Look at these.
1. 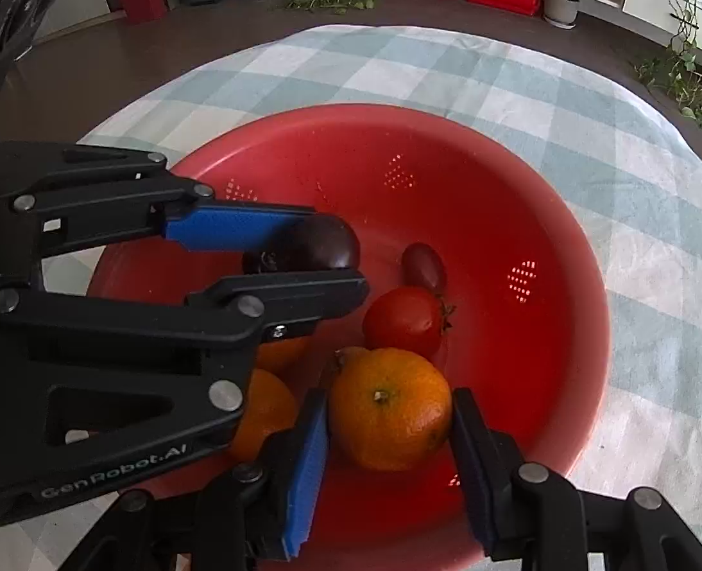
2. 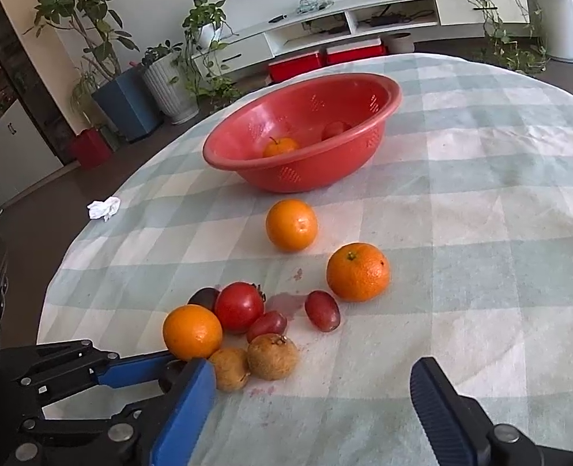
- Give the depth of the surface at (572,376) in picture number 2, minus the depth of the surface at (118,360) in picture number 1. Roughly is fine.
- 47 mm
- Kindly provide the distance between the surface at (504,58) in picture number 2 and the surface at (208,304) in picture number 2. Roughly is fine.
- approx. 1908 mm
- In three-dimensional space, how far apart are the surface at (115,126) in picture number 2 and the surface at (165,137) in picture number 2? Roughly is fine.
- approx. 761 mm
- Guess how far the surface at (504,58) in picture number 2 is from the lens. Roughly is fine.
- approx. 1406 mm
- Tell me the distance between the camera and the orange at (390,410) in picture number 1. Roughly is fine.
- approx. 103 mm
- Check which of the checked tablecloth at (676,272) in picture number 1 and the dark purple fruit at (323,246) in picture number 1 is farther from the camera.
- the checked tablecloth
